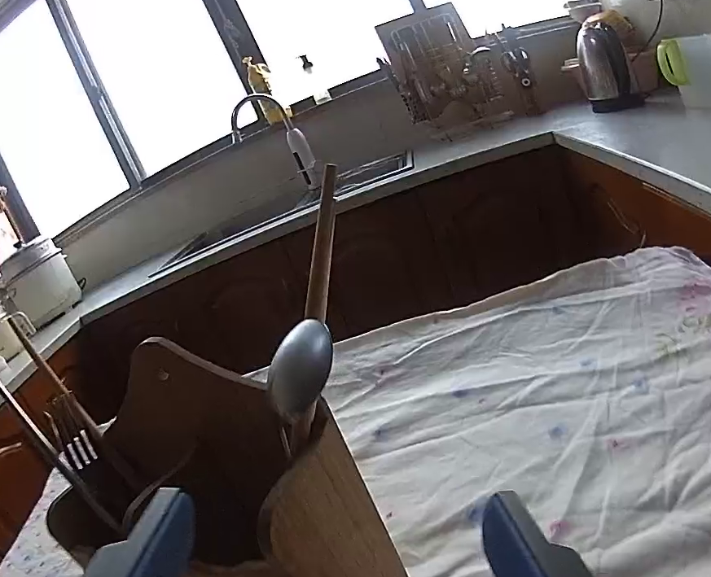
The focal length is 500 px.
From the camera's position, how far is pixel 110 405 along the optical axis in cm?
130.0

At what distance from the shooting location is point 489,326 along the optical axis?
0.429 metres

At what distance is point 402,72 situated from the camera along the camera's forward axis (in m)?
1.351

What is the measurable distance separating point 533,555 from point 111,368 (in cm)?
148.5

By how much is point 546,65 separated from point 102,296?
1562mm

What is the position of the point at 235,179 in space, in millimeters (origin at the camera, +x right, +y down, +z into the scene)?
(-417, -395, 1715)

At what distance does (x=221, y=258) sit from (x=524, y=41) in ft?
3.636

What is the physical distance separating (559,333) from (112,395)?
131.8 cm

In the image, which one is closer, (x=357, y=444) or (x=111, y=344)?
(x=357, y=444)

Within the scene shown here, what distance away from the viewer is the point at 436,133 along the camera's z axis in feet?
4.562

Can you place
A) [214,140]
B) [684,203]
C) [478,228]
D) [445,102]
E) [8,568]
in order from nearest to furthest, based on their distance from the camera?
[8,568] < [684,203] < [478,228] < [445,102] < [214,140]

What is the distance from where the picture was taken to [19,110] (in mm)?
1729

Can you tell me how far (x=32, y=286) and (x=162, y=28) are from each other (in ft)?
3.434

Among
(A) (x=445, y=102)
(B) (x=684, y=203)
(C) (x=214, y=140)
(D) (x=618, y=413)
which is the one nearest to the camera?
(D) (x=618, y=413)

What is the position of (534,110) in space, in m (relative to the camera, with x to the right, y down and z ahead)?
(0.509, -0.521, 1.307)

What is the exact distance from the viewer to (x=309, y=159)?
4.834ft

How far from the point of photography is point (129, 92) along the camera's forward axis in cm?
170.0

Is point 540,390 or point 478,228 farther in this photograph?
point 478,228

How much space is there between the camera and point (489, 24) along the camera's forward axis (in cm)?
151.1

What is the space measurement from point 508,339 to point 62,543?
35.6 cm

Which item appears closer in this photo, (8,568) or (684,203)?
(8,568)

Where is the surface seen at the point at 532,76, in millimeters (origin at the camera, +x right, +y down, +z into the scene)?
(511, -631, 1304)

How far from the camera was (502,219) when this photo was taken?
107.5 cm
